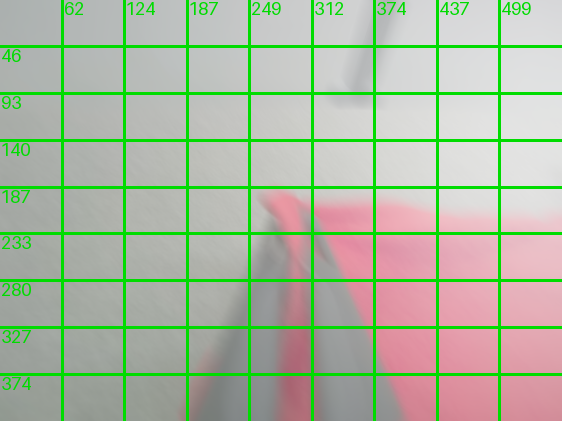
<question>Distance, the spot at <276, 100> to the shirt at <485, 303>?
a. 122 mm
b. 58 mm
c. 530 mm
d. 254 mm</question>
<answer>c</answer>
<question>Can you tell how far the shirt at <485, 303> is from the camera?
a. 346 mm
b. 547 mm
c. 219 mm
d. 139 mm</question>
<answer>d</answer>
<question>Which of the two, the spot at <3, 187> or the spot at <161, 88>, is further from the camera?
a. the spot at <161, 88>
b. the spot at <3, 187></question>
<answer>a</answer>
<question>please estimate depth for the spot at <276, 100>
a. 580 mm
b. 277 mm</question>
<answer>a</answer>
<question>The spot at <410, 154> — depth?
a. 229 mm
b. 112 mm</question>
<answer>a</answer>
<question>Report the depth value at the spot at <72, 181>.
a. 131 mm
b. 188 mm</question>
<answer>b</answer>
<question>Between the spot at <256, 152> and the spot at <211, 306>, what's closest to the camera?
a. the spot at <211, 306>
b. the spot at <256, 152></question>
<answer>a</answer>
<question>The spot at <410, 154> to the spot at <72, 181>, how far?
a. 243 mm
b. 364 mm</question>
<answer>a</answer>
